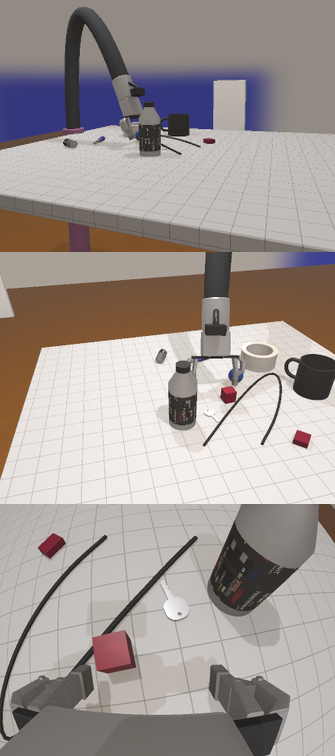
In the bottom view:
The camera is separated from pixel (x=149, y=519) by 22 cm.
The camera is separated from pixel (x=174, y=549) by 20 cm.
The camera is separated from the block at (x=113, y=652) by 13 cm.
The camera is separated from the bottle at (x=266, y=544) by 9 cm.
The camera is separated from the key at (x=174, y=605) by 17 cm.
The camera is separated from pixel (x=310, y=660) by 17 cm.
